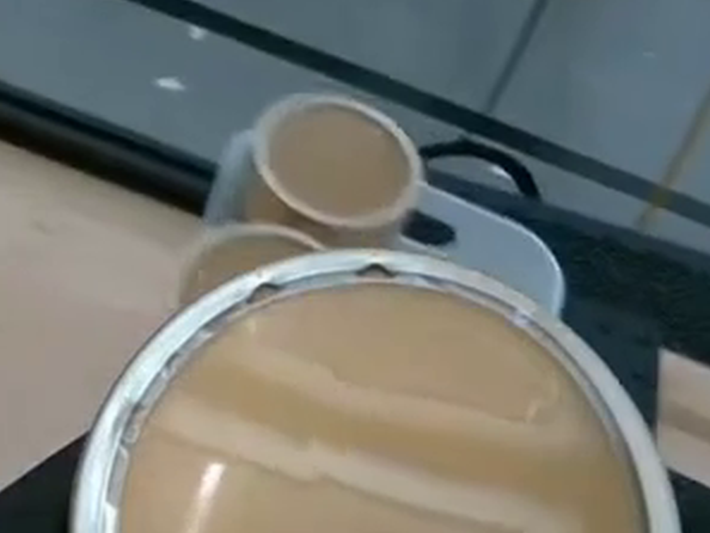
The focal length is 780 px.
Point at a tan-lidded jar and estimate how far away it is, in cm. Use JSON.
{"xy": [378, 517], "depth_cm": 7.1}
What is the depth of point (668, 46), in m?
2.068
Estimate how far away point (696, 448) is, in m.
0.375
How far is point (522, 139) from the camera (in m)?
1.752
